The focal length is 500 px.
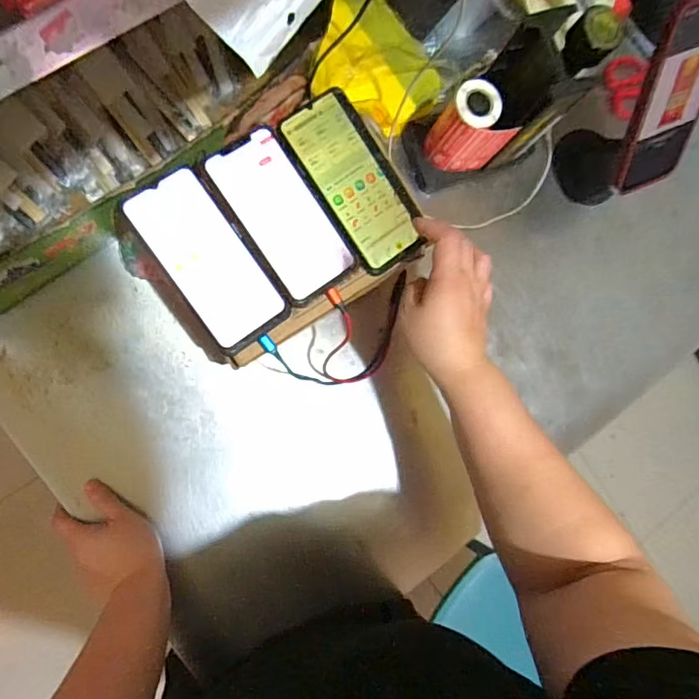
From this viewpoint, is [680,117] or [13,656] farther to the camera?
[13,656]

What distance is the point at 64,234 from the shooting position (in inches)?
16.49

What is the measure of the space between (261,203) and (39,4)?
0.773 feet

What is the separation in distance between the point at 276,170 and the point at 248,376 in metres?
0.205

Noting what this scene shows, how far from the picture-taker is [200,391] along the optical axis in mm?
517

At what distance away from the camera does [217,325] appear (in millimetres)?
437

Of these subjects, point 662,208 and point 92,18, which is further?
point 662,208

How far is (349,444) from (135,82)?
0.431 meters

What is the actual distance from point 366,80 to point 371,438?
39.7 cm

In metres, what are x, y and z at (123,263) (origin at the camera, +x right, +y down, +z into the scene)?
(-0.235, -0.088, 0.507)

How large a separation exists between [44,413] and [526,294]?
55.7cm

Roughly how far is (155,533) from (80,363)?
191 mm

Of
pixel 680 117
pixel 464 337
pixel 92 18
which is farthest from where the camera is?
pixel 680 117

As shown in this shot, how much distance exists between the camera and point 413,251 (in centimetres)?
50.1

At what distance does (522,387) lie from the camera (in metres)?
0.606

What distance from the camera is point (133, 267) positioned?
0.500 m

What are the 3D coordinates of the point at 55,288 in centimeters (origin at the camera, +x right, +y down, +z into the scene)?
(-30.1, -6.2, 49.3)

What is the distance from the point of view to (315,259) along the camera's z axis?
469 millimetres

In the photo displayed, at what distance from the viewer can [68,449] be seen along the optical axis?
478 mm

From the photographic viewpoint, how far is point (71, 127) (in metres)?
0.478

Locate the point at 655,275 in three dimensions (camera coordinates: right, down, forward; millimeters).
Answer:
(384, -90, 679)

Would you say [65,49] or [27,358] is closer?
[65,49]

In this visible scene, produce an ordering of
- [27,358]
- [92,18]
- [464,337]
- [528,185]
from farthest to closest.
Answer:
1. [528,185]
2. [27,358]
3. [464,337]
4. [92,18]
